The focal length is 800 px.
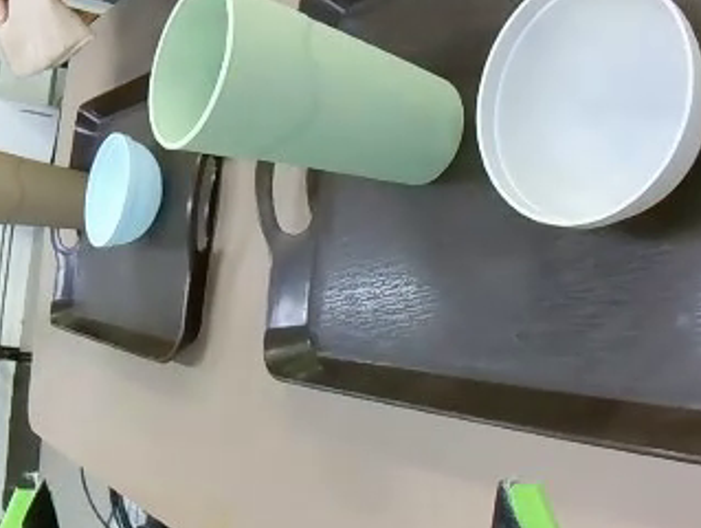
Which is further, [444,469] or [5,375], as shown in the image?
[5,375]

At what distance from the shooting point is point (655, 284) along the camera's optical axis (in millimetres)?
341

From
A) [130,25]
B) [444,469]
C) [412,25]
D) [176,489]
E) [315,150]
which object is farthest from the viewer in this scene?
[130,25]

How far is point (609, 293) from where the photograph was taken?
361 mm

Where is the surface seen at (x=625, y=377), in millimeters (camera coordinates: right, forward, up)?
(126, 348, -50)

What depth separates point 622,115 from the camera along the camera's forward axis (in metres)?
0.358

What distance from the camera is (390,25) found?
0.515 m

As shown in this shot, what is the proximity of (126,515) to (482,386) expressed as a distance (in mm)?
755

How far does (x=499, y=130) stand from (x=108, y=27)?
77.9 cm

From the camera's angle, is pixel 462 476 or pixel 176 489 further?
pixel 176 489

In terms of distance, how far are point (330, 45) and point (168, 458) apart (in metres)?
0.461

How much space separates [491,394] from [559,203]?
4.26 inches

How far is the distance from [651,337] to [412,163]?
0.166 m

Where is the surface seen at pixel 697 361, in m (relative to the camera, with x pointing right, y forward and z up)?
(0.149, 0.319, -0.040)

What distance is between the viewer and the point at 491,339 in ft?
1.362

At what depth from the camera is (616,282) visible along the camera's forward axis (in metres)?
0.358

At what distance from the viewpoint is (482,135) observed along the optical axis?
0.364m

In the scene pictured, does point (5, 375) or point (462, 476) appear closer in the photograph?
point (462, 476)

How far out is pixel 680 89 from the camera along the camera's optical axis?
334mm

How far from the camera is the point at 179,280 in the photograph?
0.717m

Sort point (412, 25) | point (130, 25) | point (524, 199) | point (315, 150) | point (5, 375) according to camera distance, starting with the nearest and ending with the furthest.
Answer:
point (524, 199)
point (315, 150)
point (412, 25)
point (130, 25)
point (5, 375)

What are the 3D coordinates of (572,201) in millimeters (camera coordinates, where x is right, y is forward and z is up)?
(100, 349, 28)

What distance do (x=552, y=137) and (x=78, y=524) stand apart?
347.7 centimetres
